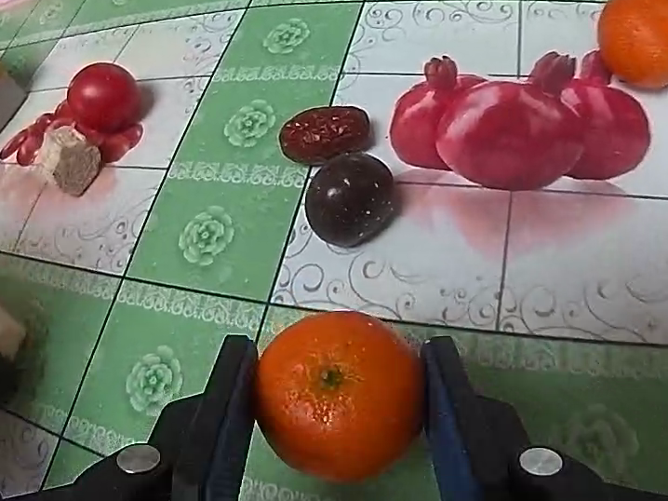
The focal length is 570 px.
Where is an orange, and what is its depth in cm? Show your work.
Position in the image: (337, 395)
Opposite edges: (254, 396), (422, 396)
Size in pixels = 422 - 254 = 168 px
Actual size ~ 3.2 cm
Depth = focal length * actual size / size in pixels = 570 * 3.2 / 168 = 10.9 cm
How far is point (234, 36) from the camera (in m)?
0.250
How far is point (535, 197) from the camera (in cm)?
16.3
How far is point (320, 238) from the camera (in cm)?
17.0
